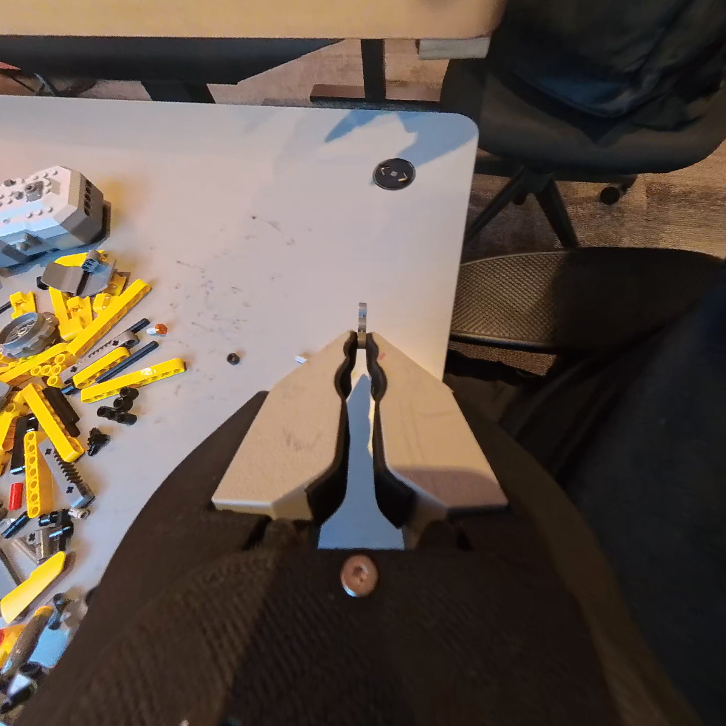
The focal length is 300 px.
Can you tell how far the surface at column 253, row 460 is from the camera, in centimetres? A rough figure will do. About 7 centimetres.
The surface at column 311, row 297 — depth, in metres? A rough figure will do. Roughly 0.22 metres.
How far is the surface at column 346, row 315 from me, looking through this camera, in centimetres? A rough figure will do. Around 22 centimetres.
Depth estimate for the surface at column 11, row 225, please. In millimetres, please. Close to 231 millimetres.
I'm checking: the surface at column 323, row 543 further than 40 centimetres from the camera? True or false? false
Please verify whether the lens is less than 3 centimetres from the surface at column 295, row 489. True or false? false
